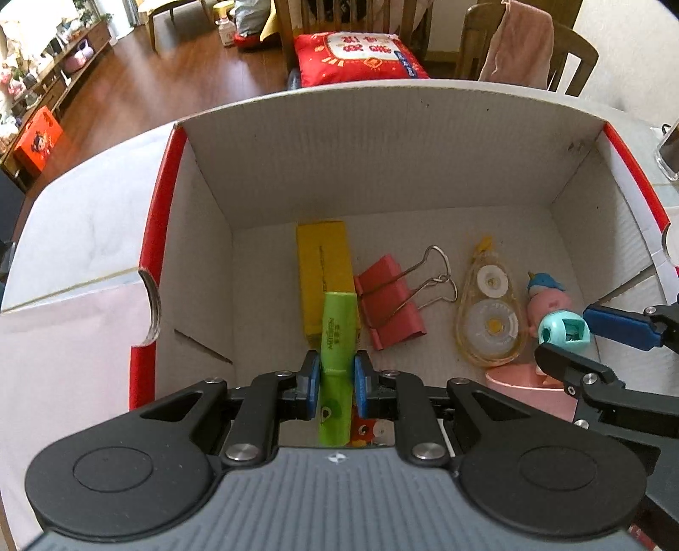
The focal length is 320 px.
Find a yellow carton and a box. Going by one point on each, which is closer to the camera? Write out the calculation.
Yellow carton: pixel (324, 257), depth ≈ 18.3 cm
Box: pixel (154, 276), depth ≈ 10.6 cm
Comparison: 10.6 < 18.3
Closer to the camera: box
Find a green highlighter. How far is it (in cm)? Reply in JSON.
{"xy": [340, 308], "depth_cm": 13.7}
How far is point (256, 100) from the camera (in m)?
0.135
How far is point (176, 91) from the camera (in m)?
1.601
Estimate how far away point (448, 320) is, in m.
0.198
